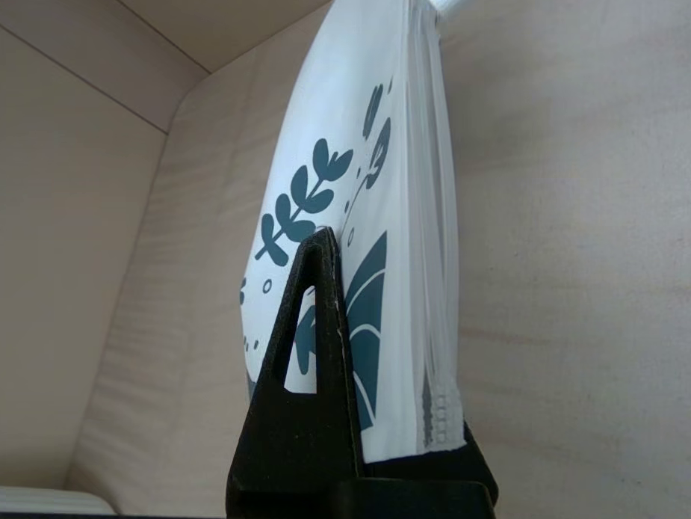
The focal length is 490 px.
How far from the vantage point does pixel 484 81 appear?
21.6cm

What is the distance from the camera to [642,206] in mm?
162

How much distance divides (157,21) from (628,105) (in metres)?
0.350

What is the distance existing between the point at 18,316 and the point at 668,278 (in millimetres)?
346

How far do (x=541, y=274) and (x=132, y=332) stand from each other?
257 mm

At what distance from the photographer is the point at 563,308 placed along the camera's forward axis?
0.162 m

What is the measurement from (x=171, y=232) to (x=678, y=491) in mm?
298

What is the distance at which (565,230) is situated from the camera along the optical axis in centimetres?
17.2

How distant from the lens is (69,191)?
33.7 cm

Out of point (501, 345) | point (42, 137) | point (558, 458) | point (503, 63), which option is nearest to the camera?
point (558, 458)

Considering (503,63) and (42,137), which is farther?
(42,137)

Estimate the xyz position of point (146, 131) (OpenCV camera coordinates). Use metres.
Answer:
(-0.166, -0.106, 0.388)

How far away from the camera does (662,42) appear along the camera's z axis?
18.0 centimetres

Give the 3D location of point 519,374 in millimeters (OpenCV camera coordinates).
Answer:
(55, 37, 162)

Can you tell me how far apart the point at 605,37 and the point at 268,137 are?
185 millimetres

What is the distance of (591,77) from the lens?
189 mm

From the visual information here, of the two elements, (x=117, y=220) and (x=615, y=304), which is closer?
(x=615, y=304)

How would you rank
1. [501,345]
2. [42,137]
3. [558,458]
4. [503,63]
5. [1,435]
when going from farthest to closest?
[42,137] > [1,435] > [503,63] > [501,345] > [558,458]

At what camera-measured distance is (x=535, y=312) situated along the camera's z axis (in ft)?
0.546

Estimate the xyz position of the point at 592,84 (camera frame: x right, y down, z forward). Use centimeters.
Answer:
(9.0, -6.4, 18.7)

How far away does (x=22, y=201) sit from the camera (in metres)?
0.312

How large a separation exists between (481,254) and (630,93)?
74mm
